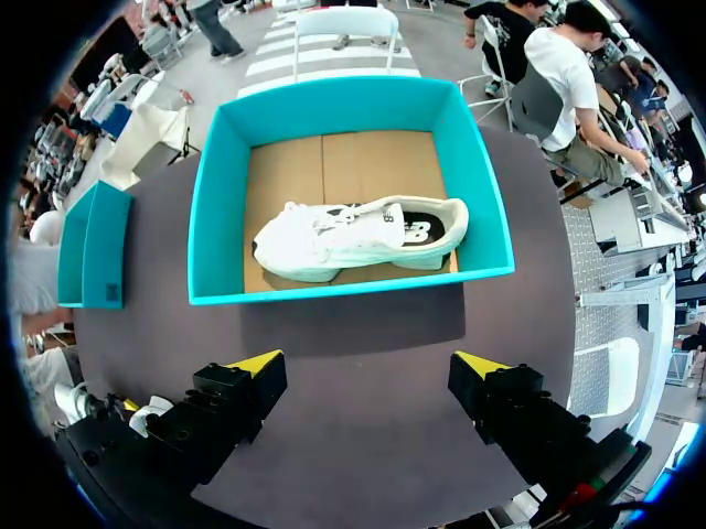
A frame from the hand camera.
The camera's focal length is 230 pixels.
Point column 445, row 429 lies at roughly 13 in from the camera.
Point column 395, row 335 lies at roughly 14 in from the camera.
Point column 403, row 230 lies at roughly 10 in from the camera.
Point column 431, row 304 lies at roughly 14 in from the camera.
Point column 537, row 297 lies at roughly 14 in from the camera.
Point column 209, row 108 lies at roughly 49 in from the camera.
